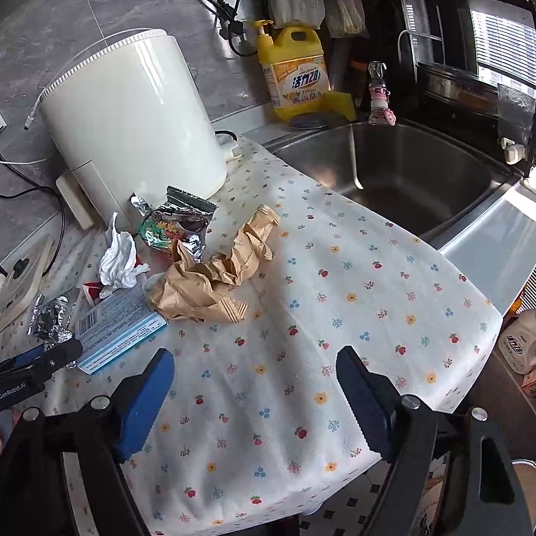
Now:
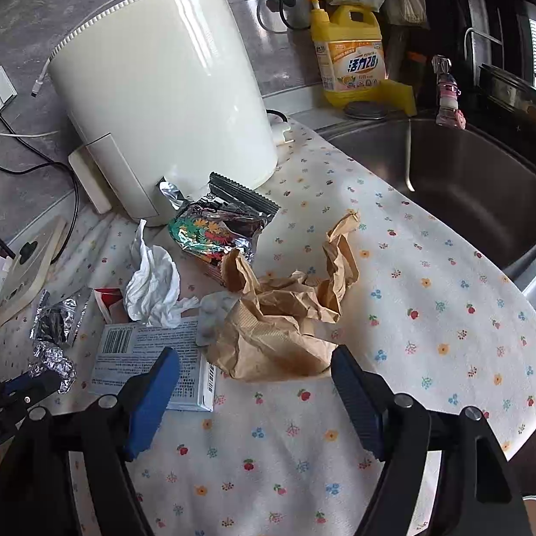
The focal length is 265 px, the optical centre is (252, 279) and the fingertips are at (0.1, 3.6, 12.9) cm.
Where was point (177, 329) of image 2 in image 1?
[133, 288]
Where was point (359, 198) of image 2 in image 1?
[287, 195]
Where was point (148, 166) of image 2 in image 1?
[122, 185]
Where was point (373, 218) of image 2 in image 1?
[296, 208]
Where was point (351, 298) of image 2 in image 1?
[272, 266]
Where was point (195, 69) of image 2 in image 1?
[155, 105]
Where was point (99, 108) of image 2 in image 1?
[82, 141]
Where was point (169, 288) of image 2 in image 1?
[129, 258]
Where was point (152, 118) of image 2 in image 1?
[123, 148]
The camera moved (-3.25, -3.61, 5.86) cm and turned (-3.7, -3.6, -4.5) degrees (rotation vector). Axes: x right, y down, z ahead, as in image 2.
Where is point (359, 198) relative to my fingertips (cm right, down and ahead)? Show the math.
In image 1: (287, 195)
Lens distortion: too large to triangulate
Depth ~ 22.3 cm
Right of the camera ~ 9.8 cm
Down from the camera ~ -7.5 cm
From the fingertips = (right, down, depth) - fingertips = (9.8, -7.5, 22.3) - (0.1, 3.6, 12.9) = (9.7, -11.1, 9.4) cm
Would closing now pinch that exact spot? no
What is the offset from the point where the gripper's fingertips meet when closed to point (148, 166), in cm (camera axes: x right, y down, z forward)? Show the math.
In image 1: (122, 185)
Lens distortion: too large to triangulate
Depth ~ 22.8 cm
Right of the camera ~ -10.2 cm
Down from the camera ~ -11.1 cm
From the fingertips = (right, down, depth) - fingertips = (-10.2, -11.1, 22.8) - (0.1, 3.6, 12.9) = (-10.3, -14.7, 9.9) cm
Would closing now pinch that exact spot? no
